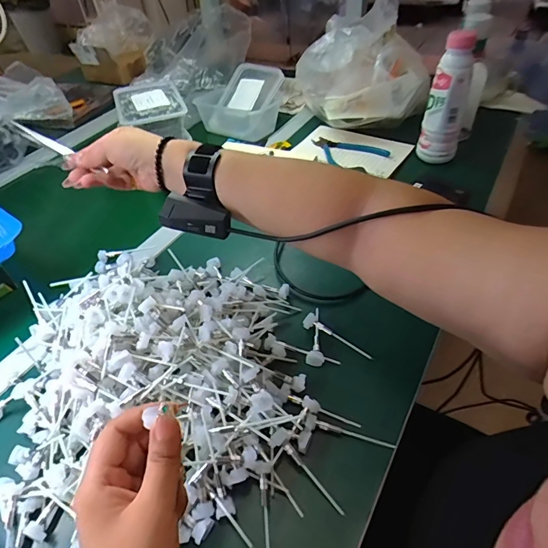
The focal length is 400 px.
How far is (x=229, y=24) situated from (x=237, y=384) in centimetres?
105.9

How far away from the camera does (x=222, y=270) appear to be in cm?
58.6

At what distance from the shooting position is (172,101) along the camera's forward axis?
0.734 m

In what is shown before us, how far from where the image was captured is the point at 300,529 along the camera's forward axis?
34.9 centimetres

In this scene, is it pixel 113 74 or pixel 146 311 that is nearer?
pixel 146 311

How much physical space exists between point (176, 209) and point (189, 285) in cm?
13.0

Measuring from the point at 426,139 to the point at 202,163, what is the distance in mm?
471

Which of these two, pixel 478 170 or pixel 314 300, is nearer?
pixel 314 300

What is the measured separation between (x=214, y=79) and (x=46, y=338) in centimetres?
82.6

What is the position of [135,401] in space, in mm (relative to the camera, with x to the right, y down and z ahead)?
(-128, 117, 369)

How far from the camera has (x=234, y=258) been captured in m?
0.578

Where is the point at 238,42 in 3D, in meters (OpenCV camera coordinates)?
(-0.101, -0.663, 1.151)

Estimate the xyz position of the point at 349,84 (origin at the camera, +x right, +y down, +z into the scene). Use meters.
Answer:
(0.161, -0.404, 0.856)

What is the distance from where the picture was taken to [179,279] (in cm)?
50.9

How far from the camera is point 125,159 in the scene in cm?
45.2

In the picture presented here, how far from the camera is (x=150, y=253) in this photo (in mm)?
583

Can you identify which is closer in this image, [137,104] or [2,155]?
[137,104]

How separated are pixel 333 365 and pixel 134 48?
3.695 feet

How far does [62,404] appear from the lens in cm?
40.1

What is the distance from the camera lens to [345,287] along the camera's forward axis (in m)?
0.514

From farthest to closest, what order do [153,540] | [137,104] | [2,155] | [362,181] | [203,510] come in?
[2,155], [137,104], [362,181], [203,510], [153,540]

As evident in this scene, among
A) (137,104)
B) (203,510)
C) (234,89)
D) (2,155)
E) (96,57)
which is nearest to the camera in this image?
(203,510)

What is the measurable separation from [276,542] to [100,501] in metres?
0.175
